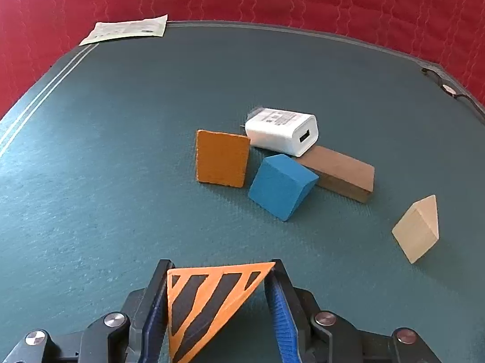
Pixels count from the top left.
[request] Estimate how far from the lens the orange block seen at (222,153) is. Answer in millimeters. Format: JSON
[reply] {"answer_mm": 156}
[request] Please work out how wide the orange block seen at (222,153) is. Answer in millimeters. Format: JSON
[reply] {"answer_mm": 29}
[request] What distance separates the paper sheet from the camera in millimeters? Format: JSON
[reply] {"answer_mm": 400}
